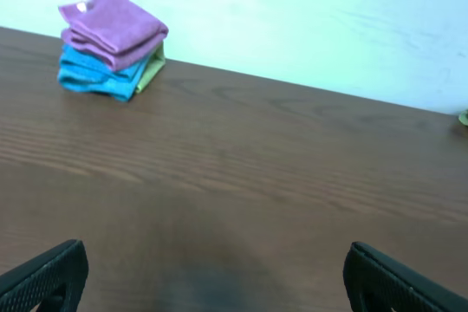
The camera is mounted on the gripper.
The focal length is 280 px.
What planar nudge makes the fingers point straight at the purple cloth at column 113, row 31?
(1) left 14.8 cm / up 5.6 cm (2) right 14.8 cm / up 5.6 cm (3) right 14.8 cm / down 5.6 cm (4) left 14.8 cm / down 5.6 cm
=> (1)
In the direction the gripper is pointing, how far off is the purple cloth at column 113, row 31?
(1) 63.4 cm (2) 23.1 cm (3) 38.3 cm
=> (3)
